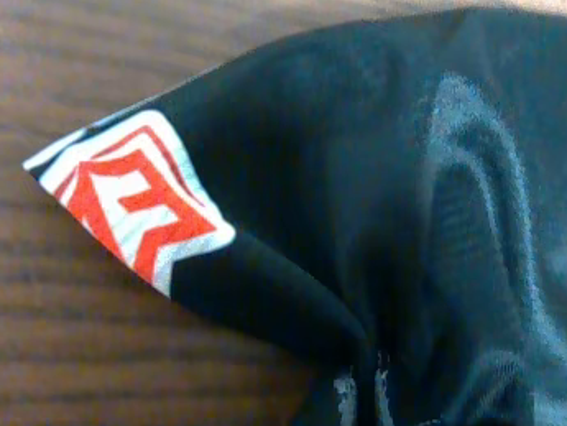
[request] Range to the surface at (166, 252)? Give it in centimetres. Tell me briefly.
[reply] 9.6 cm or so.
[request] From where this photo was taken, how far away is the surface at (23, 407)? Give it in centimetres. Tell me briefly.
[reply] I'd estimate 8.9 cm.
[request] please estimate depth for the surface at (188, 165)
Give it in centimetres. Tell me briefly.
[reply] That's 10.0 cm.
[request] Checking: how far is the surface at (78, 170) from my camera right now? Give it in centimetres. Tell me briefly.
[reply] The depth is 9.5 cm.
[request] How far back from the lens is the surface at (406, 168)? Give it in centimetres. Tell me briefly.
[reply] 11.1 cm from the camera.
